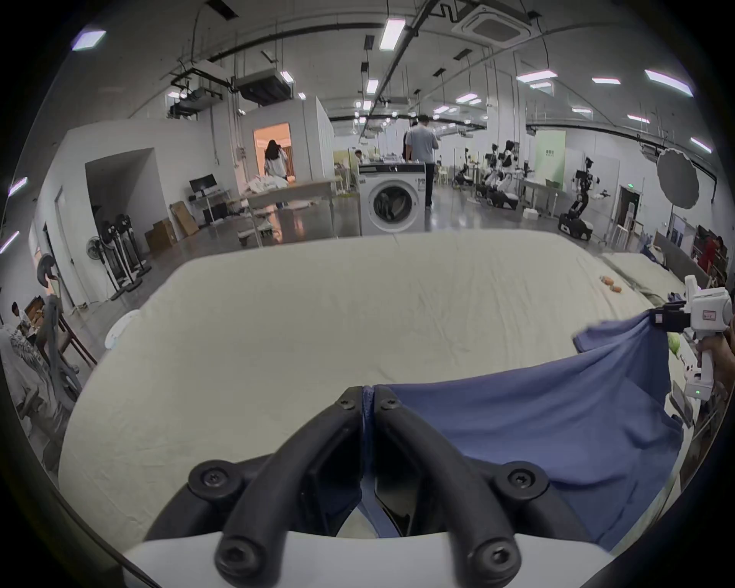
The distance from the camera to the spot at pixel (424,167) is 1.6 metres.
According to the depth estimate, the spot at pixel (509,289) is 0.5 metres from the camera.
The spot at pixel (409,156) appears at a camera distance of 3.1 metres.
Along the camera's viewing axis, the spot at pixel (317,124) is 4.8 metres out.
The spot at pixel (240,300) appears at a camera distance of 0.5 metres.
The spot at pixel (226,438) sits 0.2 metres from the camera.
